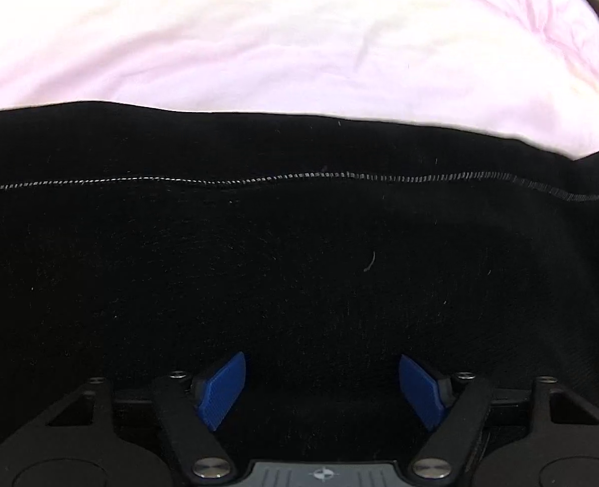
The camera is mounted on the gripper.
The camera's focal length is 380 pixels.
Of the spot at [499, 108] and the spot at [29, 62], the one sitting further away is the spot at [499, 108].
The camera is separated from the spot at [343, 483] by 2.2 inches.
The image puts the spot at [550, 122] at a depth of 14.8 inches.
